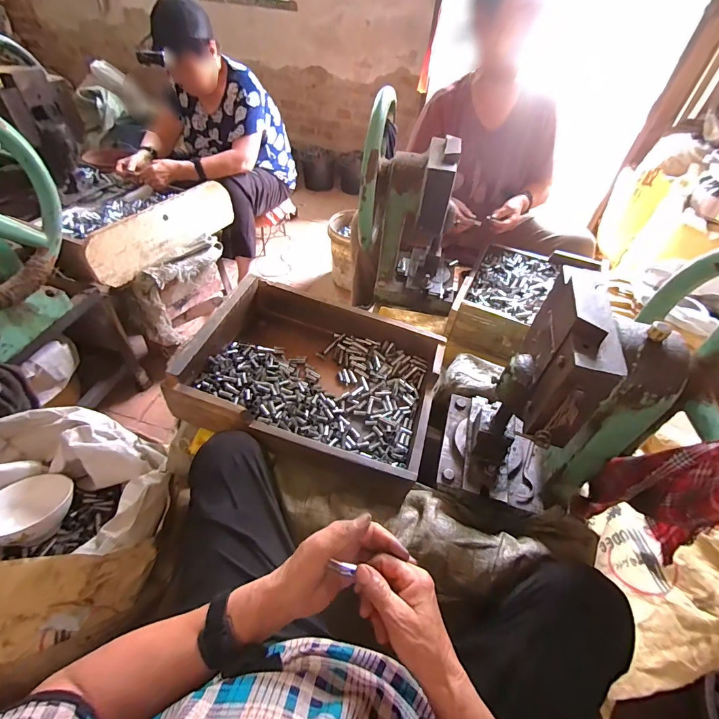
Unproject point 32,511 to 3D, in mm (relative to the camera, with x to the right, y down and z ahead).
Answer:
(-618, 288, 714)

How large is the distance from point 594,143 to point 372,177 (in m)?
1.89

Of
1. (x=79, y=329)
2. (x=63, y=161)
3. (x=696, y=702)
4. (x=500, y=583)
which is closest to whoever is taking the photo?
(x=500, y=583)

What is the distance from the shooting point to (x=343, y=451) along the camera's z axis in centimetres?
67.3

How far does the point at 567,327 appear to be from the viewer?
1.482 ft

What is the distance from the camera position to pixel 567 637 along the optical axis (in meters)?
0.47

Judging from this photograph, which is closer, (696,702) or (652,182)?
(696,702)

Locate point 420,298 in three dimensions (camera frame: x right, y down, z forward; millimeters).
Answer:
(171, -170, 1052)

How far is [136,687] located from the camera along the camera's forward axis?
33.9 cm

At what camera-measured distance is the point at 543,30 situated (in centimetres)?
186.5

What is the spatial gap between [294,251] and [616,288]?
1.45 meters

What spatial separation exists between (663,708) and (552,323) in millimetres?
828

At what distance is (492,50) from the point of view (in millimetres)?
1080

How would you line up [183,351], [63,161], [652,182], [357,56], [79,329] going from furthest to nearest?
[357,56] → [652,182] → [63,161] → [79,329] → [183,351]

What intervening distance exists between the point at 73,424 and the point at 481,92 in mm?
1390

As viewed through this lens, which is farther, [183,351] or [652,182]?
[652,182]

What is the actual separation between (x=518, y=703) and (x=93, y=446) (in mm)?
794

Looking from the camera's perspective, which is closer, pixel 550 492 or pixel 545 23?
pixel 550 492

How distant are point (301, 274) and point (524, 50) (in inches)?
64.68

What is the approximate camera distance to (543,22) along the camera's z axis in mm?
1851

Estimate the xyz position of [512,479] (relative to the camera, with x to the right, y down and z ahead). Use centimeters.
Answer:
(27.5, 21.6, 67.8)

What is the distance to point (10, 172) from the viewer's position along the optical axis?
128.4 cm

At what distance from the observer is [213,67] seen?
135.0cm
